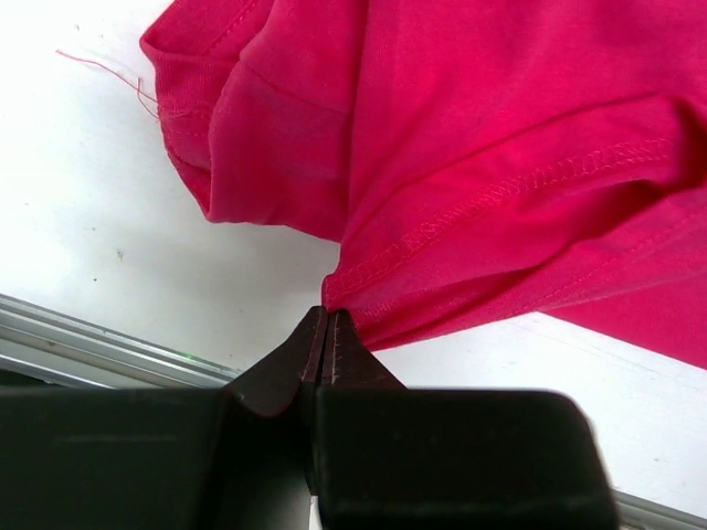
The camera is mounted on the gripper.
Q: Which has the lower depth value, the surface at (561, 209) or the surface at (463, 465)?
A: the surface at (463, 465)
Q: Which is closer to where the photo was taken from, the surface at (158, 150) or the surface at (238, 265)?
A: the surface at (158, 150)
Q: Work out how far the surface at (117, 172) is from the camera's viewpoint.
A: 16.9 cm
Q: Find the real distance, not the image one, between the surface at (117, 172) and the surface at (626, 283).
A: 20.1 cm
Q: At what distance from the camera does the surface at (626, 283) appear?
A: 16.3 cm
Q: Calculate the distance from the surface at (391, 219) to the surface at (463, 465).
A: 12.5 cm
